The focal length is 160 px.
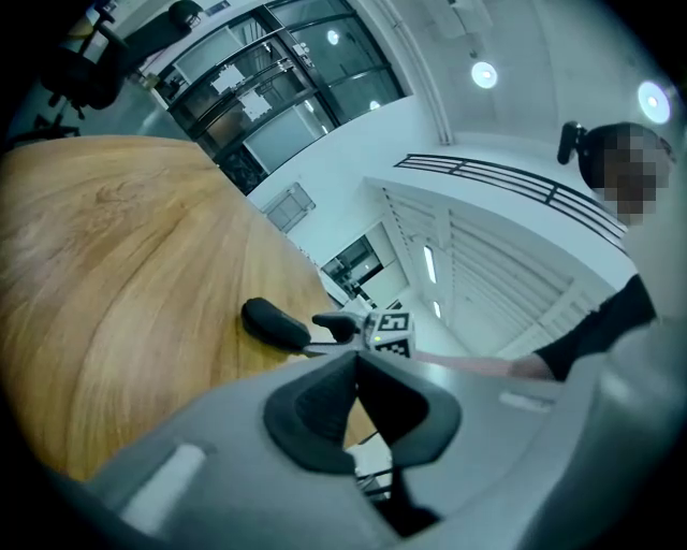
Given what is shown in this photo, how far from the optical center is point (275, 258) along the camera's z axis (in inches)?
22.74

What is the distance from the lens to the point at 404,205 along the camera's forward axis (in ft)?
9.902

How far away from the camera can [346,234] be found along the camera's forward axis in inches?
140.32

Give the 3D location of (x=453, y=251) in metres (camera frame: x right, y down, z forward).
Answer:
(1.755, -0.362, 2.474)

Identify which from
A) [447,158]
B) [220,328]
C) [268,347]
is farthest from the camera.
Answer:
[447,158]

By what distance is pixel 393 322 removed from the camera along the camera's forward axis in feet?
0.834

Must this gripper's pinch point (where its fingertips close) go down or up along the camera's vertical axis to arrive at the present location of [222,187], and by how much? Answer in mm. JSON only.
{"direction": "up", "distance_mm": 398}

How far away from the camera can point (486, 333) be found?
2.821 m

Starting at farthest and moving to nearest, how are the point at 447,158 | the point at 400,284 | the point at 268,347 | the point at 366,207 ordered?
the point at 400,284 → the point at 366,207 → the point at 447,158 → the point at 268,347

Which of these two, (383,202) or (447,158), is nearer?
(447,158)

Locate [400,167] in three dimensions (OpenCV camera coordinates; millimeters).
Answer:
(982, -2060, 2738)

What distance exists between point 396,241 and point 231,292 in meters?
4.310

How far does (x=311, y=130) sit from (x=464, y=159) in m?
2.809

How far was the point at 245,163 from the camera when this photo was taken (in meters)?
2.249

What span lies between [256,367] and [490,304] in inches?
132.58

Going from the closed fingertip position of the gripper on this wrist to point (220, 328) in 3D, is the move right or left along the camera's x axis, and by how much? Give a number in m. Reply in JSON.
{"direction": "left", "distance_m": 0.202}

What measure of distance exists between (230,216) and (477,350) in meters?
5.511

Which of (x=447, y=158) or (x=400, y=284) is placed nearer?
(x=447, y=158)

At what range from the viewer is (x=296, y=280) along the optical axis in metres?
0.623

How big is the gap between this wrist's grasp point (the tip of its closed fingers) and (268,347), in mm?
228

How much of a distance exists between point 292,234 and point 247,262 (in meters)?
2.965

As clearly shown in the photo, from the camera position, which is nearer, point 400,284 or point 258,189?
point 258,189

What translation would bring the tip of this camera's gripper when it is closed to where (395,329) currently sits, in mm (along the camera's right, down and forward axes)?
(63, 34, 130)

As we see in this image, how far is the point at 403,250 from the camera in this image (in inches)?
172.36

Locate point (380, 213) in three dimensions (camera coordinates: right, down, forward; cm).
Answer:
(69.9, -138.2, 356.7)

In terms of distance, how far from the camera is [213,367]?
0.483 ft

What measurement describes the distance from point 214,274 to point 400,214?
3641mm
